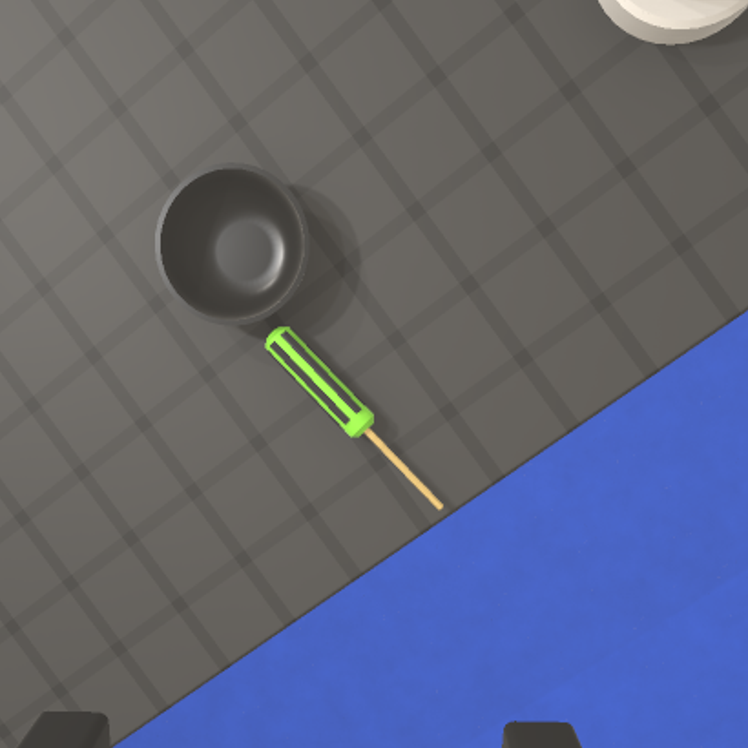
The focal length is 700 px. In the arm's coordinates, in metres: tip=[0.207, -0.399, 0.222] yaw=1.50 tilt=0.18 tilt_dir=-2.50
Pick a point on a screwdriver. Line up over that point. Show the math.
Screwdriver: at (331, 393)
Spot straight below the gripper: (402, 489)
Error right in the picture ≈ -0.040 m
Error up in the picture ≈ 0.056 m
Picture right, in the arm's axes = (cos(yaw), sin(yaw)) = (cos(1.50), sin(1.50)) = (0.071, 0.997)
Picture up, in the arm's axes = (-sin(yaw), cos(yaw)) = (-0.997, 0.071)
Move = error right * picture right + error up * picture up = -0.040 * (0.071, 0.997) + 0.056 * (-0.997, 0.071) = (-0.059, -0.036) m
Goal = tip + move = (0.207, -0.399) + (-0.059, -0.036) = (0.148, -0.435) m
Length of the move = sqrt((-0.059)^2 + (-0.036)^2) = 0.069 m
Already lined up (within 0.02 m)? 0.069 >= 0.02, so no
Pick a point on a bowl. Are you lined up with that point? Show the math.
Bowl: at (232, 243)
Spot straight below the gripper: (402, 489)
Error right in the picture ≈ -0.102 m
Error up in the picture ≈ 0.139 m
Picture right, in the arm's axes = (cos(yaw), sin(yaw)) = (cos(1.50), sin(1.50)) = (0.071, 0.997)
Picture up, in the arm's axes = (-sin(yaw), cos(yaw)) = (-0.997, 0.071)
Move = error right * picture right + error up * picture up = -0.102 * (0.071, 0.997) + 0.139 * (-0.997, 0.071) = (-0.146, -0.092) m
Goal = tip + move = (0.207, -0.399) + (-0.146, -0.092) = (0.061, -0.491) m
Length of the move = sqrt((-0.146)^2 + (-0.092)^2) = 0.173 m
Lined up (within 0.02 m)? 0.173 >= 0.02, so no
